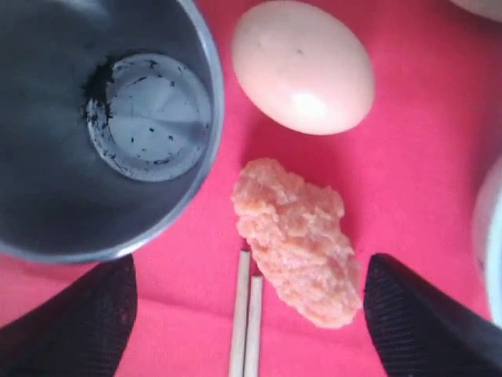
estimated depth of the nugget @ (296, 239) = 5.8 inches
width of the nugget @ (296, 239) = 1.5 inches
real length of the nugget @ (296, 239) = 2.7 inches
